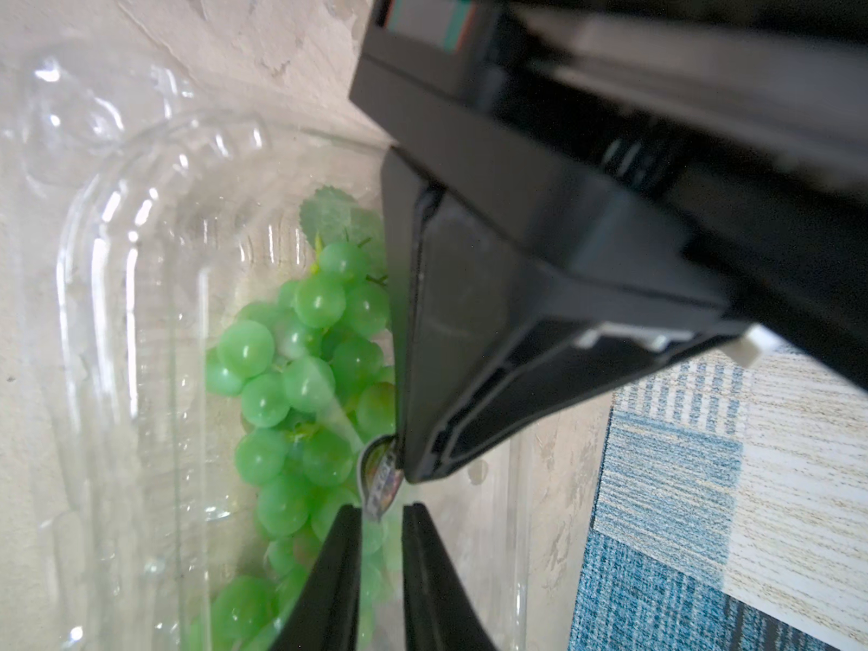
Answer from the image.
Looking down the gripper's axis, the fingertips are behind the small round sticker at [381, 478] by 1.2 centimeters.
